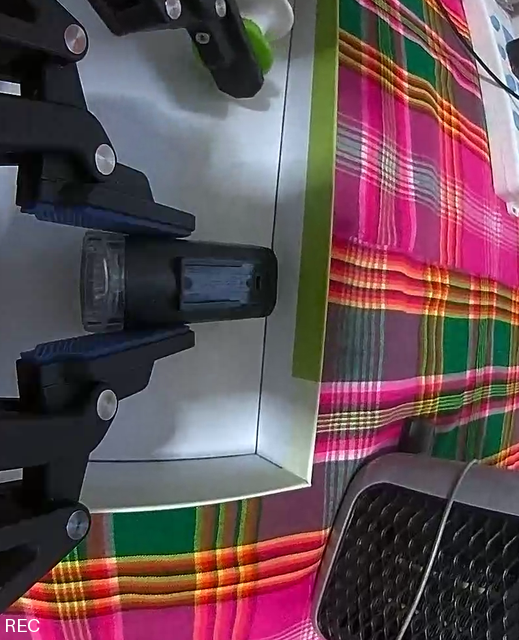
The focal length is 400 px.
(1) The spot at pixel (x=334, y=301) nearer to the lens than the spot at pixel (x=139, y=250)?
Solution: No.
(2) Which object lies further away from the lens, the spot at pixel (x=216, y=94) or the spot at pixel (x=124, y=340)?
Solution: The spot at pixel (x=216, y=94).
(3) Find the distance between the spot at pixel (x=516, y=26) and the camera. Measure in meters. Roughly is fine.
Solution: 0.38m.
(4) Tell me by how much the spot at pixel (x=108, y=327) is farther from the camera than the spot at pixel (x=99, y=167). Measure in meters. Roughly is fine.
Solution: 0.03m.
